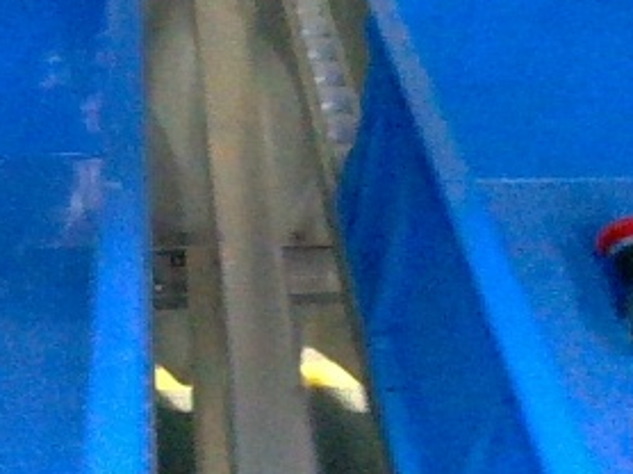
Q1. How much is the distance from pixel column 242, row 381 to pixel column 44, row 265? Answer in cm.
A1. approx. 17.9 centimetres

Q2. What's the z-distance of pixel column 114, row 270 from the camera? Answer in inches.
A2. approx. 13.3 inches

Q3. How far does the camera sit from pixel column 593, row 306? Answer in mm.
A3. approx. 573 millimetres

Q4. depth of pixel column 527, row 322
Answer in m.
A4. approx. 0.341 metres

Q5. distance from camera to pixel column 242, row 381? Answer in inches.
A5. approx. 18.4 inches

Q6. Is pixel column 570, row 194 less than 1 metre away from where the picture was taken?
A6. yep

